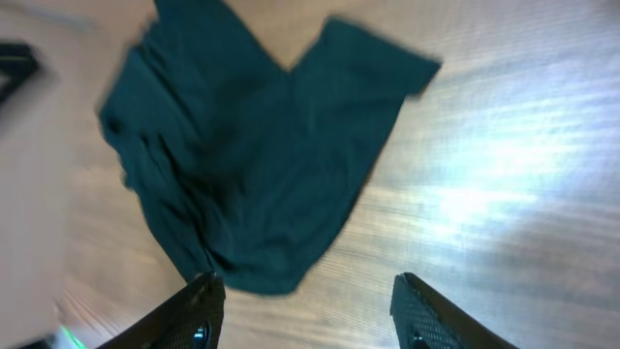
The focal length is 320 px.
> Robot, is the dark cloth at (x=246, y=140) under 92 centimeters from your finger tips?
yep
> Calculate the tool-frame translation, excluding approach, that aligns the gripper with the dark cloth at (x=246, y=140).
left 9.0 centimeters; down 7.3 centimeters
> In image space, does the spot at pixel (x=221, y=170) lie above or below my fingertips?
above
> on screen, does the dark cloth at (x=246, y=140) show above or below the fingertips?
above
